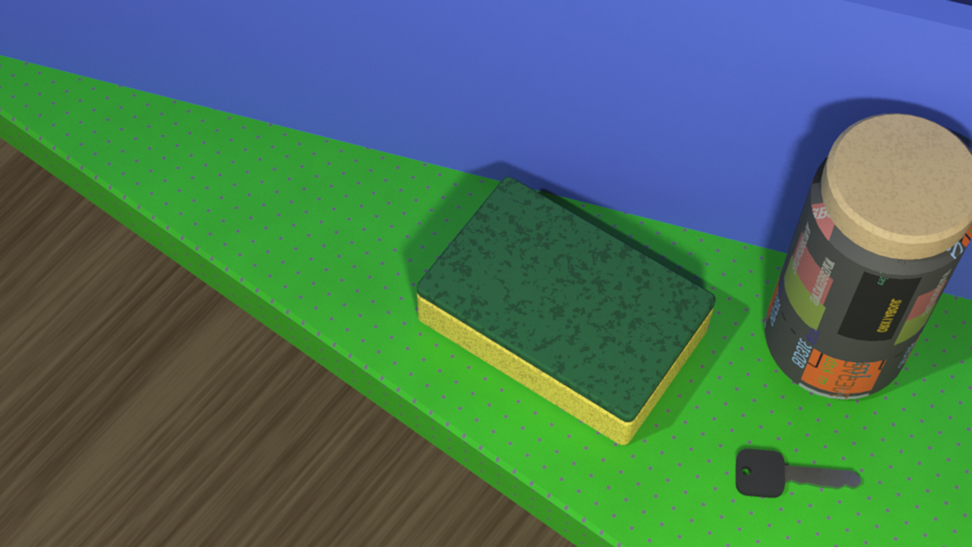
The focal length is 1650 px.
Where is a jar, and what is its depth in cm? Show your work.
Location: (871, 254)
Edge pixels: (799, 220), (943, 292)
Size in pixels = √((943 - 799)² + (292 - 220)²) = 161 px
Real size ≈ 6.0 cm
Depth = focal length × real size / size in pixels = 1650 × 6.0 / 161 = 61.5 cm
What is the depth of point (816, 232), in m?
0.609
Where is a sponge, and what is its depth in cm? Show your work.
Location: (565, 308)
Edge pixels: (454, 238), (675, 374)
Size in pixels = √((675 - 454)² + (374 - 238)²) = 259 px
Real size ≈ 10.9 cm
Depth = focal length × real size / size in pixels = 1650 × 10.9 / 259 = 69.4 cm
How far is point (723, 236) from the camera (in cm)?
73.1
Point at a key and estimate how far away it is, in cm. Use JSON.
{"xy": [778, 474], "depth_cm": 67.2}
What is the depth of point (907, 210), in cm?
58.7
